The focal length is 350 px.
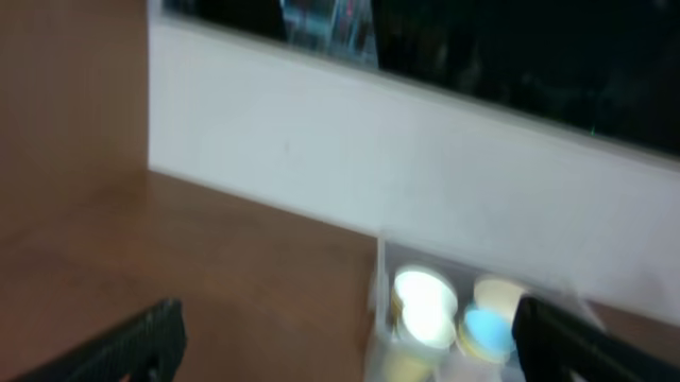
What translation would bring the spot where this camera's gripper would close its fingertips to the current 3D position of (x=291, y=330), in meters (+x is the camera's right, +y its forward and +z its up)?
(-0.083, 0.476, -0.197)

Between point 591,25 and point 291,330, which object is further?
point 591,25

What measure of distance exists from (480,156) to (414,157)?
145mm

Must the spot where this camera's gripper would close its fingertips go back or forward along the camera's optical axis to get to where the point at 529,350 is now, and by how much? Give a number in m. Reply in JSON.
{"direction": "back", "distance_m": 0.021}

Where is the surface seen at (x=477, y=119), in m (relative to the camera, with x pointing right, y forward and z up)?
(0.291, 0.740, 0.156)

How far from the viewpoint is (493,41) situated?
71.3cm

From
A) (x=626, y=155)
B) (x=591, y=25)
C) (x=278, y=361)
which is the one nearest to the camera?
(x=278, y=361)

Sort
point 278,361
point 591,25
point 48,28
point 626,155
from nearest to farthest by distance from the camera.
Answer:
point 278,361 < point 48,28 < point 591,25 < point 626,155

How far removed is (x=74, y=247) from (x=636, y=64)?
3.728 ft

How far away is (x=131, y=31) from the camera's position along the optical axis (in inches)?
28.49

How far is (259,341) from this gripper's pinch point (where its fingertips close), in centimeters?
50.4

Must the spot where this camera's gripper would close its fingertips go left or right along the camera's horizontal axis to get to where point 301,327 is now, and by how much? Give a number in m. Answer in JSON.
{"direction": "left", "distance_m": 0.069}

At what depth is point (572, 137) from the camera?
737mm

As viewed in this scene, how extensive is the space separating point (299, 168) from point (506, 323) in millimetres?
777

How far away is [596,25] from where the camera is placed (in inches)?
26.69

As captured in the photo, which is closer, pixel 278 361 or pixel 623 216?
pixel 278 361

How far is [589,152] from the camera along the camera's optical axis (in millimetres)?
735

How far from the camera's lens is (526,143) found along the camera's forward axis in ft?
2.446

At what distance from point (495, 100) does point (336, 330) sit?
584mm

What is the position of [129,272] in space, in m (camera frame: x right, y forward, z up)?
(-0.370, 0.594, -0.139)

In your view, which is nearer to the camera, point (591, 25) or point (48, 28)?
point (48, 28)

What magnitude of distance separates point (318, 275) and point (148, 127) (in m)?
0.566

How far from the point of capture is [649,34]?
2.202ft

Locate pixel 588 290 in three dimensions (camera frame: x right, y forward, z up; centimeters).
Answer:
(62.6, 87.0, -25.1)

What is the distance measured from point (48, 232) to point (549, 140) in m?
1.008

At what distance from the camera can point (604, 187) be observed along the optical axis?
29.92 inches

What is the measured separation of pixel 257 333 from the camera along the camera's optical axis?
1.806ft
